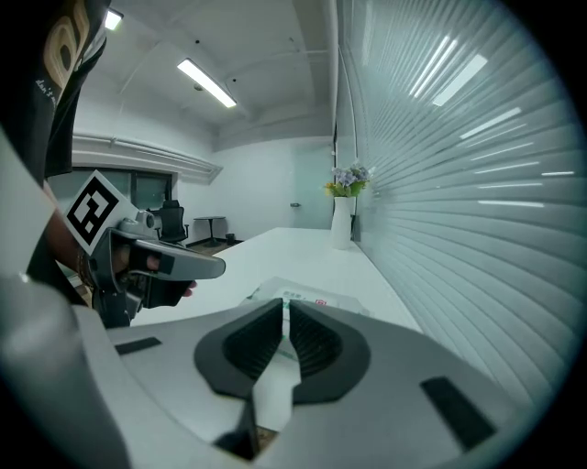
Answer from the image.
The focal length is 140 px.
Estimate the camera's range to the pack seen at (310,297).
In this image, the depth of the pack seen at (310,297) is roughly 0.2 m.
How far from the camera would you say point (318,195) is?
In this image, the depth of point (318,195) is roughly 2.9 m.
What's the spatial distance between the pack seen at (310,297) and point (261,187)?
Point (261,187) lies at a distance from the pack seen at (310,297) of about 3.3 m.
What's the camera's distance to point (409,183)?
The range from the camera to point (409,183) is 0.3 m.
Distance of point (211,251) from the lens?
Point (211,251) has a depth from the camera of 2.9 m.
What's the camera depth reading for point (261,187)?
Along the camera's viewing axis, point (261,187) is 3.2 m out.
